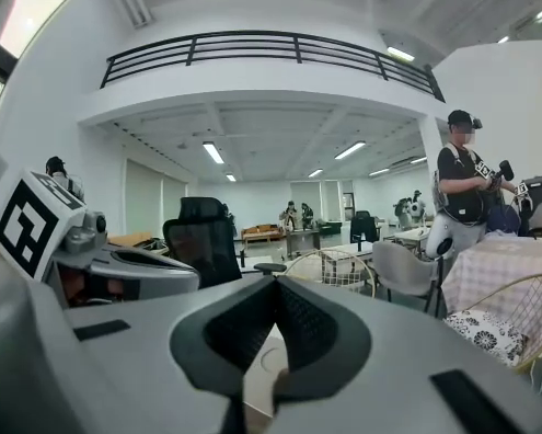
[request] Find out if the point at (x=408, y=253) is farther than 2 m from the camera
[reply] no
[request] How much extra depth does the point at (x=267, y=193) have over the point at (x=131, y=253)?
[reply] ~5.35 m
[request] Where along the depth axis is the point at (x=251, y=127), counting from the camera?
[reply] ~2.83 m
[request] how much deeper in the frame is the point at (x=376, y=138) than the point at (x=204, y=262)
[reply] ~2.30 m
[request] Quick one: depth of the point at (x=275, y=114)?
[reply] ~2.42 m
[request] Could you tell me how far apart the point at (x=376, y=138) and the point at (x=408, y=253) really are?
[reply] ~3.73 m
